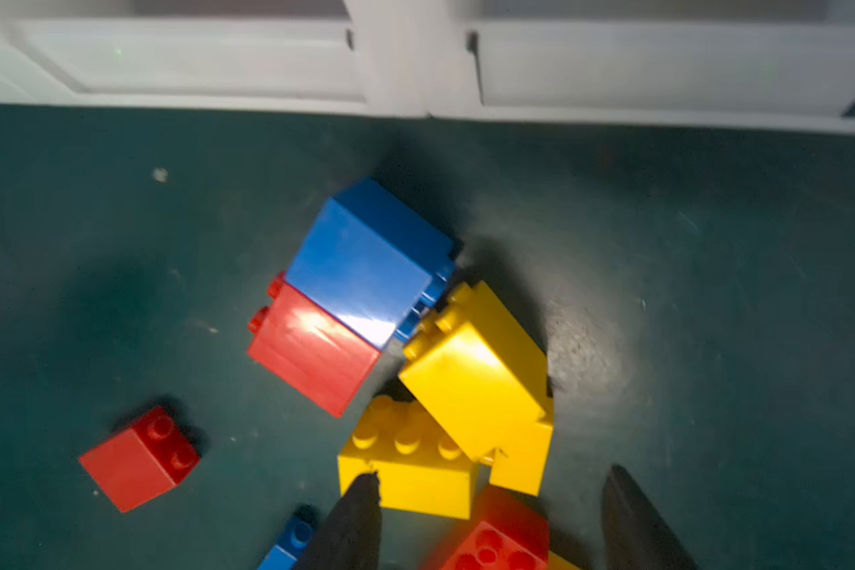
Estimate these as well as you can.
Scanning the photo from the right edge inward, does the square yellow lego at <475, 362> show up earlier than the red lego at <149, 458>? yes
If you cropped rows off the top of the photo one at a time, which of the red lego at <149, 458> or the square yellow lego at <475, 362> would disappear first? the square yellow lego
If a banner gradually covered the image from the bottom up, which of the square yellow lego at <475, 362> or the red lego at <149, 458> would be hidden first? the red lego
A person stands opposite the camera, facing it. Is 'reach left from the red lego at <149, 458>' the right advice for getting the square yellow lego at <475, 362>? yes
